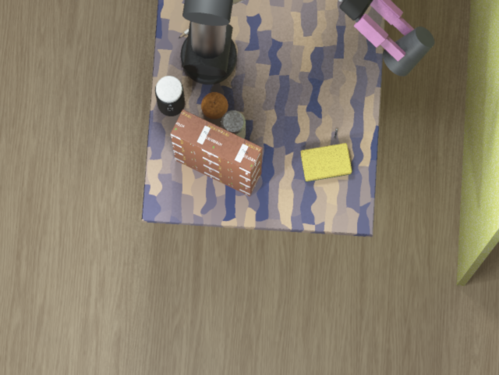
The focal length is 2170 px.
Looking at this photo, what's the depth of the sponge at pixel x=326, y=162, in feet? Just the number. -> 15.8
The sponge at pixel x=326, y=162 is how far from the cup at pixel x=412, y=50, in feet? Just the number. -> 1.4
Is point x=219, y=8 at less than 20 feet from the camera? -> Yes.
Is the cup at pixel x=412, y=50 more distant from the camera than 8 feet? -> Yes.
I'd like the distance from the camera to the jar at pixel x=170, y=96. Give it in feet. Just the number. -> 15.5
Is the box at pixel x=217, y=152 out past 10 feet from the camera? -> Yes.
